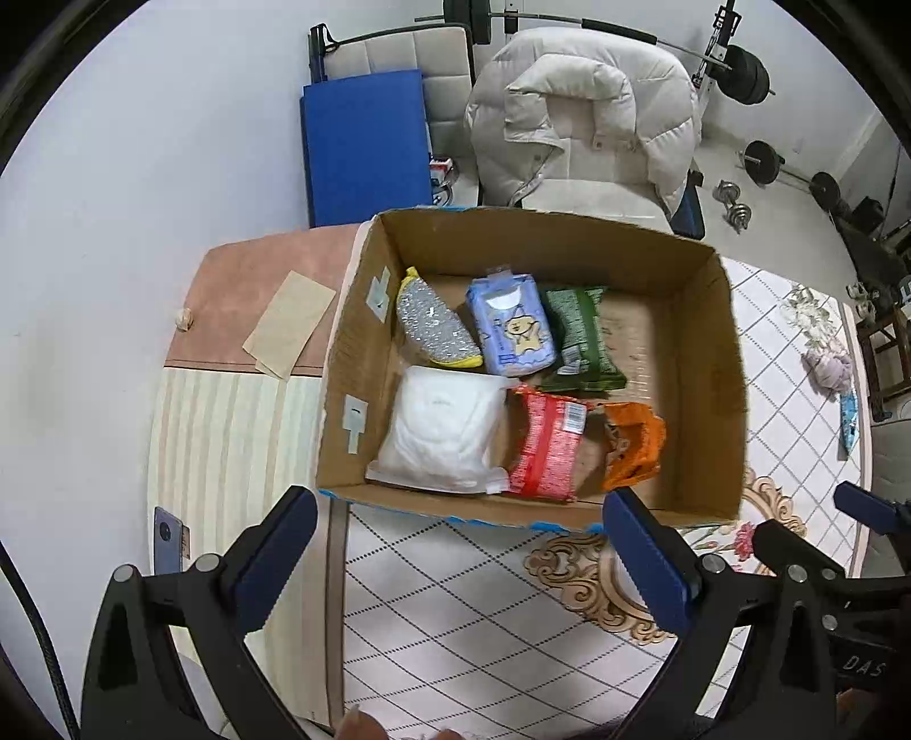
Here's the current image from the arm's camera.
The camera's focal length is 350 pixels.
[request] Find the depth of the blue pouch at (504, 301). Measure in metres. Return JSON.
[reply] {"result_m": 0.331}
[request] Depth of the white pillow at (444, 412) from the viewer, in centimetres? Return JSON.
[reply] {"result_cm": 28.0}
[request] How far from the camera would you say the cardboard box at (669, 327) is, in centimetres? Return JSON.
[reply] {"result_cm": 33.9}
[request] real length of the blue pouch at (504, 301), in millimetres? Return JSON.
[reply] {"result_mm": 103}
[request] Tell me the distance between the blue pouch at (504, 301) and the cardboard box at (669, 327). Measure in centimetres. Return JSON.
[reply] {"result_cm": 19.4}
